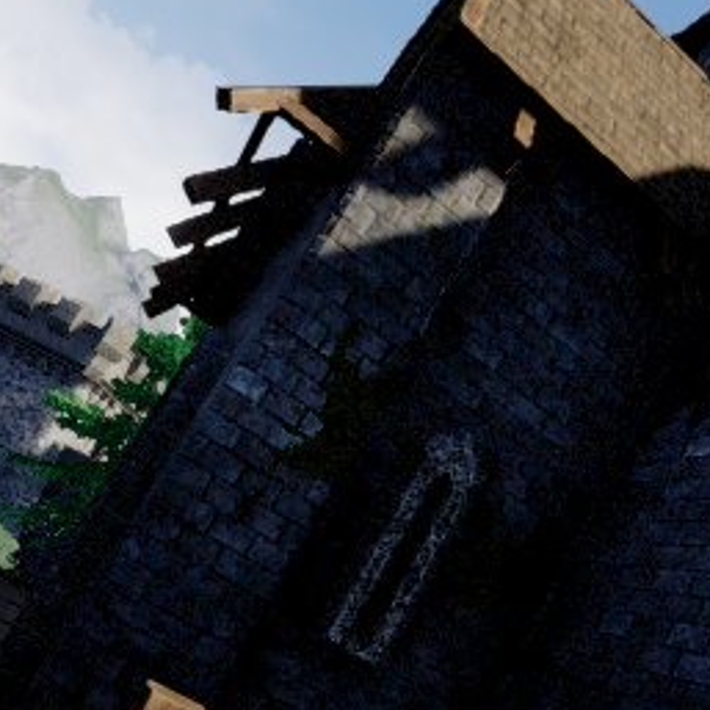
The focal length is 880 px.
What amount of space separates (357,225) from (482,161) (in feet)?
3.82

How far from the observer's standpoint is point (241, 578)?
5.94m

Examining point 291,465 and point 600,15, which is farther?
point 600,15

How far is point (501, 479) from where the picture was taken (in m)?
6.91

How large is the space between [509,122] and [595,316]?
1672mm

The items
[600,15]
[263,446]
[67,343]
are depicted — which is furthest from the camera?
[67,343]

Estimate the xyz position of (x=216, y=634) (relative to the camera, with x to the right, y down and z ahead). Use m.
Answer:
(-0.92, 1.89, 5.82)

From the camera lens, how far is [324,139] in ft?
22.7

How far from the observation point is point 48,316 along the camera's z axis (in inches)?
1966

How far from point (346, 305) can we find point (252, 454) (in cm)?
127

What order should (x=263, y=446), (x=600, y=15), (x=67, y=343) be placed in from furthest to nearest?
(x=67, y=343)
(x=600, y=15)
(x=263, y=446)

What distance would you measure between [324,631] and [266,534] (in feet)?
2.77

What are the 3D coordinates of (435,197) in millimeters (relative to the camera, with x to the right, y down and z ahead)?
(637, -1097, 6913)

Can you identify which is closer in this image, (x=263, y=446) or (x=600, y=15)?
(x=263, y=446)

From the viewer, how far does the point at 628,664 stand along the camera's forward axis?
17.8ft

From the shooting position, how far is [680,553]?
5710 millimetres

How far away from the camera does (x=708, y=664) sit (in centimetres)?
479

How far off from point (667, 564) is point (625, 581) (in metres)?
0.41

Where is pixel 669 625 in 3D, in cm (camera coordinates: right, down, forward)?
(205, 175, 532)

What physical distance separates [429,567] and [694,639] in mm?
2122

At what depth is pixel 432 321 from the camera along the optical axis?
696 cm

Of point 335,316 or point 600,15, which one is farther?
point 600,15

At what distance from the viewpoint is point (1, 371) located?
4946 cm
